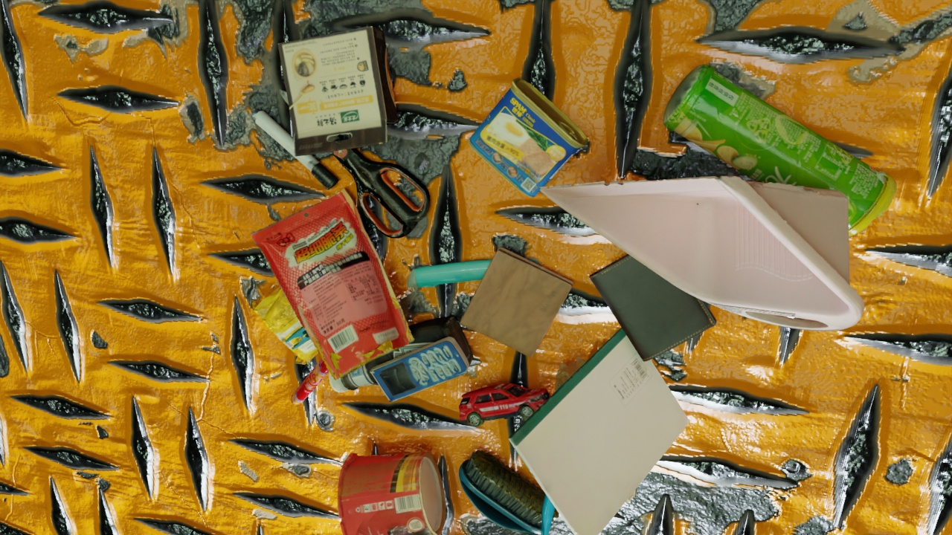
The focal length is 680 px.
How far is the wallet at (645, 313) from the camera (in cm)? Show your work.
Edges: (625, 255), (681, 343)
Physical span parallel to the image plane ≈ 11.9 cm
Apparent span = √((681 - 625)² + (343 - 255)²) = 104 px
Distance = focal length · physical span / apparent span = 680 · 11.9 / 104 = 77.8 cm
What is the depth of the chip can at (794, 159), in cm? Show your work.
Edges: (677, 88), (881, 213)
Physical span parallel to the image plane ≈ 23.5 cm
Apparent span = √((881 - 677)² + (213 - 88)²) = 239 px
Distance = focal length · physical span / apparent span = 680 · 23.5 / 239 = 66.9 cm
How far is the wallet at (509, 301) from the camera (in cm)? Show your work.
Edges: (537, 263), (497, 341)
Physical span parallel to the image plane ≈ 10.5 cm
Apparent span = √((537 - 497)² + (341 - 263)²) = 88 px
Distance = focal length · physical span / apparent span = 680 · 10.5 / 88 = 81.1 cm
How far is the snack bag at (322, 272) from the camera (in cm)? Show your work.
Edges: (298, 211), (371, 360)
Physical span parallel to the image plane ≈ 20.0 cm
Apparent span = √((371 - 298)² + (360 - 211)²) = 166 px
Distance = focal length · physical span / apparent span = 680 · 20.0 / 166 = 81.9 cm
